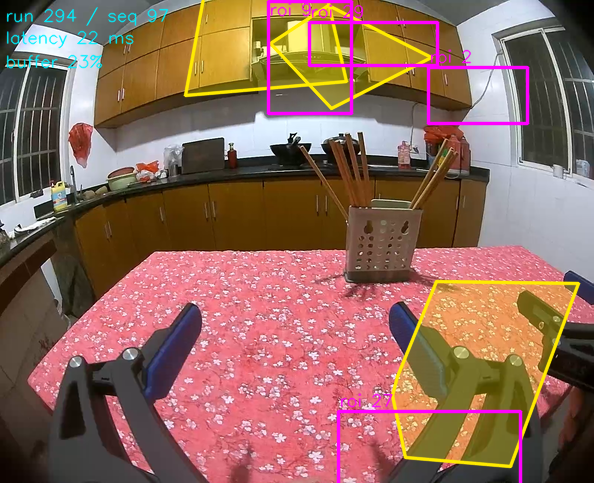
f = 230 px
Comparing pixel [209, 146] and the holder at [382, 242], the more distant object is pixel [209, 146].
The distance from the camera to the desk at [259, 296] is 1.2 ft.
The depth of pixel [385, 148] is 6.3 ft.
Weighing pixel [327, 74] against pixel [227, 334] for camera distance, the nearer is pixel [227, 334].
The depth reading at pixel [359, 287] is 1.3 ft.
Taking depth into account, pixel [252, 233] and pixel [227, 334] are 4.3 ft apart.
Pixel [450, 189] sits 4.9 ft from the camera.
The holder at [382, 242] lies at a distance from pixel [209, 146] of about 6.3 ft.
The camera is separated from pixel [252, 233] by 5.1 ft.
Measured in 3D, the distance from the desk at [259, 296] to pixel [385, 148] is 6.7 ft.
